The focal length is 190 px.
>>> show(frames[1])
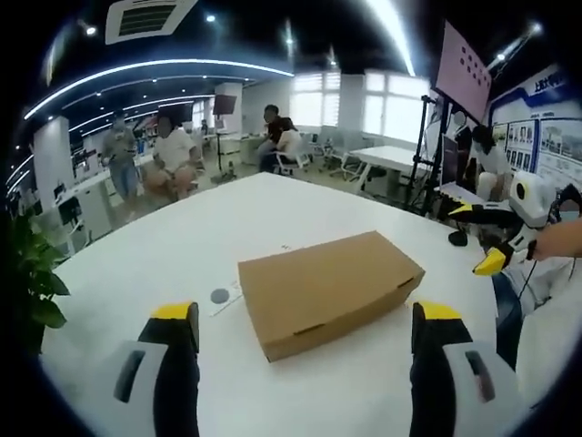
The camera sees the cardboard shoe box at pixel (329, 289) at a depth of 0.265 m.
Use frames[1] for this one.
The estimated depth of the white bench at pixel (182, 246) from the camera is 0.471 m.
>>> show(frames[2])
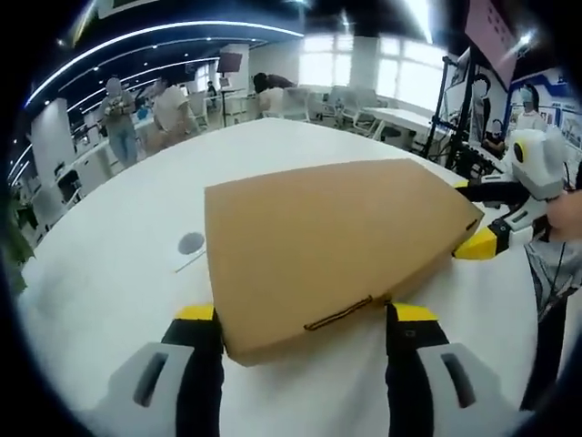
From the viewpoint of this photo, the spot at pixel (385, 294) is 0.104 m away.
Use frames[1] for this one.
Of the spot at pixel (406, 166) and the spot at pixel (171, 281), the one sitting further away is the spot at pixel (406, 166).
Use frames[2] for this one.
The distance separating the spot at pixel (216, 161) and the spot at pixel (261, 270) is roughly 0.433 m.
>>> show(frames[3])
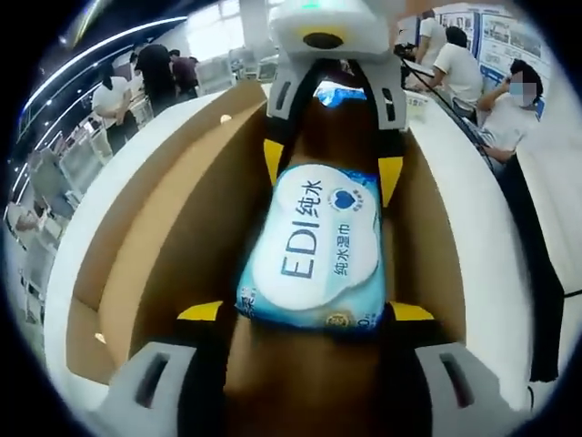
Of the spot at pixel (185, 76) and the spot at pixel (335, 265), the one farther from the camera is the spot at pixel (185, 76).
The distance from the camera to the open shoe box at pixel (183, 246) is 0.096 m.
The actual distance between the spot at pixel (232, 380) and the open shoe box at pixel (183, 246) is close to 0.114 m.
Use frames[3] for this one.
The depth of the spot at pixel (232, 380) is 0.108 m.
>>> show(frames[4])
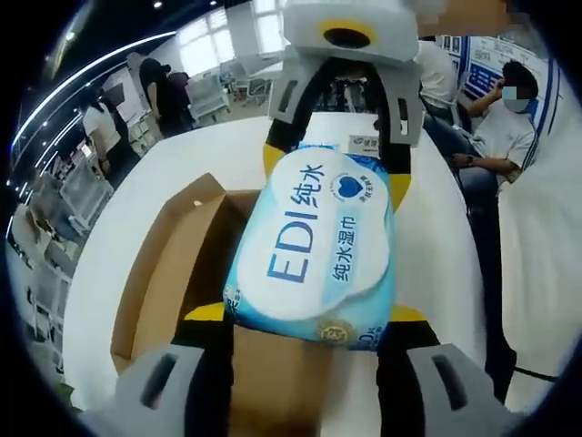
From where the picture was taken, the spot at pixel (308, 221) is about 0.098 m away.
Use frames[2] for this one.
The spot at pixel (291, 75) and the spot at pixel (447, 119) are 4.867 m apart.
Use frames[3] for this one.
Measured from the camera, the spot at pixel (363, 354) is 0.117 m away.
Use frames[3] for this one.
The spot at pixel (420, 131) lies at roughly 0.310 m from the camera.
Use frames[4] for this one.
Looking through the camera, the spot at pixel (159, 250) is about 0.259 m away.
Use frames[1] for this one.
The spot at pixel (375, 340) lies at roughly 0.271 m from the camera.
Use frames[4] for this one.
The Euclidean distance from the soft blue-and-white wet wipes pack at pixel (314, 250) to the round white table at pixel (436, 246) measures 0.272 m.
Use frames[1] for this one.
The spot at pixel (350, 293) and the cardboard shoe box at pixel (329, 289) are 0.031 m apart.
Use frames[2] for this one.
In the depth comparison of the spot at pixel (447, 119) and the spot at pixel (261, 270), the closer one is the spot at pixel (261, 270).
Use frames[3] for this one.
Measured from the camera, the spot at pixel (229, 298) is 0.144 m away.
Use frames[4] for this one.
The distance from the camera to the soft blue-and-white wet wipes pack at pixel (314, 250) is 0.090 m.
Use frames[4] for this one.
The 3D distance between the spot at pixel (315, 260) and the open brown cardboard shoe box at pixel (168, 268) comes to 0.234 m.
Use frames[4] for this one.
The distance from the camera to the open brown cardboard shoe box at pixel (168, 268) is 0.214 m.
